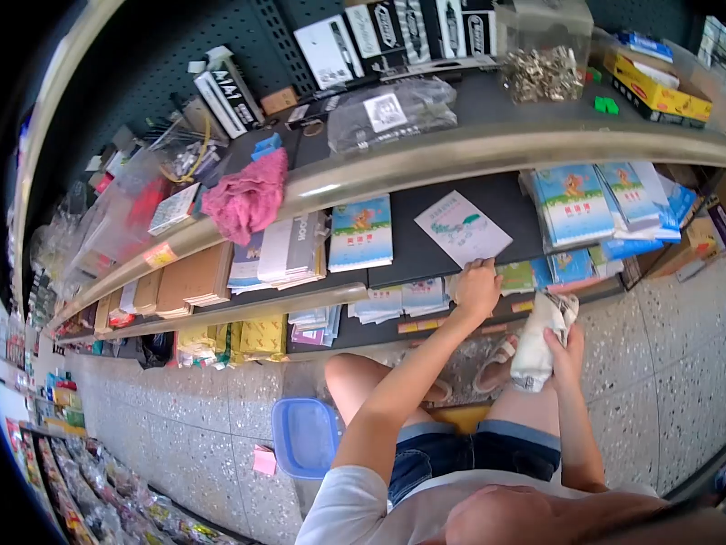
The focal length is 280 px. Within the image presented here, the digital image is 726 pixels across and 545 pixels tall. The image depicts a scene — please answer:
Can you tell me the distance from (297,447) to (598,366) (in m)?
1.32

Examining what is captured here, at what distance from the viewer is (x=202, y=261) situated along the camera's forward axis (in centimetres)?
73.5

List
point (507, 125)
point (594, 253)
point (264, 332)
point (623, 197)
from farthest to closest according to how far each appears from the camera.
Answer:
point (264, 332)
point (594, 253)
point (623, 197)
point (507, 125)

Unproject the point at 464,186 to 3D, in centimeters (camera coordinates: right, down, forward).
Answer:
(24.5, -21.5, 63.0)

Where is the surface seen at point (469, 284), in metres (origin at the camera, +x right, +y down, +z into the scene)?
(0.176, 0.020, 0.439)

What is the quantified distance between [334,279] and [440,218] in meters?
0.28

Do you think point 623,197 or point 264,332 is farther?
point 264,332

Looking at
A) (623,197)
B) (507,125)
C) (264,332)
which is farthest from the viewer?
(264,332)

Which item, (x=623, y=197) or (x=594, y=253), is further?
(x=594, y=253)

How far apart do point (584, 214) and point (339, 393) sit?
0.71 metres

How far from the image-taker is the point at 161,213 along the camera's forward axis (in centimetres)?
39.5

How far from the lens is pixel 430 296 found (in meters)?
0.94

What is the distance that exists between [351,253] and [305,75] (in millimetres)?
388

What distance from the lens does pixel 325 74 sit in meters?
0.38

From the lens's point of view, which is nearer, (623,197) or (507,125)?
(507,125)

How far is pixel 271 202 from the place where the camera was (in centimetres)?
31.1

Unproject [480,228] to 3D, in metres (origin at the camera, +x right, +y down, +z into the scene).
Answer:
(0.253, -0.096, 0.561)

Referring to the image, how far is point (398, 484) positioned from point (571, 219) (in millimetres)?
669

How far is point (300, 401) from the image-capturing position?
102.6 centimetres

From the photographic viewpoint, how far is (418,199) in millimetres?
640

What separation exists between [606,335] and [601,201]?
77.5 cm

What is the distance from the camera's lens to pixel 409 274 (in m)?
0.58

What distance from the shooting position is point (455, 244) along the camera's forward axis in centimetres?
56.8
